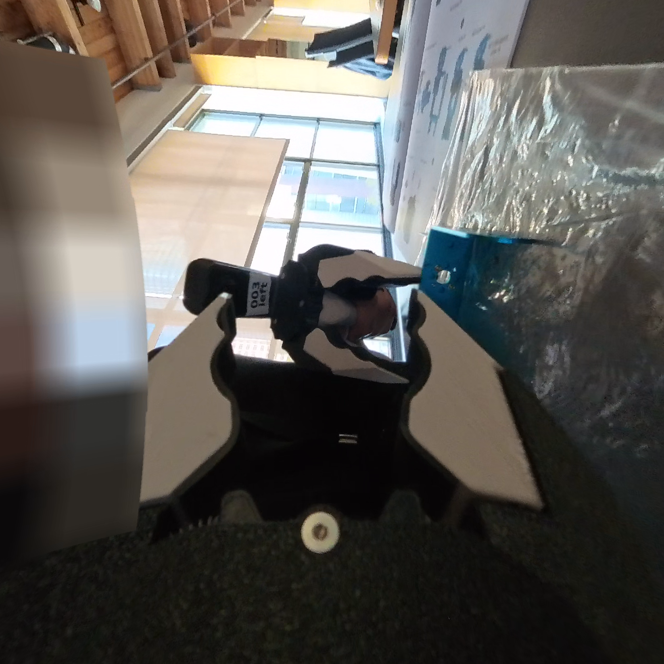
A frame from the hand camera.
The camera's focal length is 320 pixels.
camera-to-spot at pixel x=197, y=276 minus camera-to-spot at pixel x=167, y=399 in centimeters? Leave out the unit.
=> 16.2
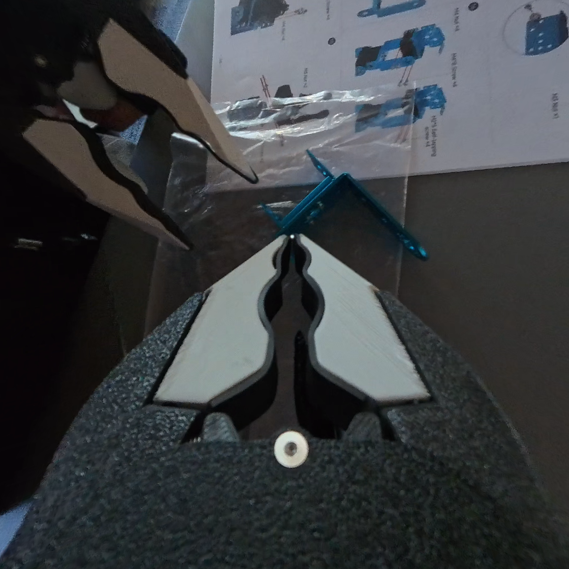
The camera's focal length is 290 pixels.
camera-to-spot at pixel x=13, y=126 minus camera-to-spot at pixel x=368, y=391 in centimeters? Leave out the unit.
=> 8.2
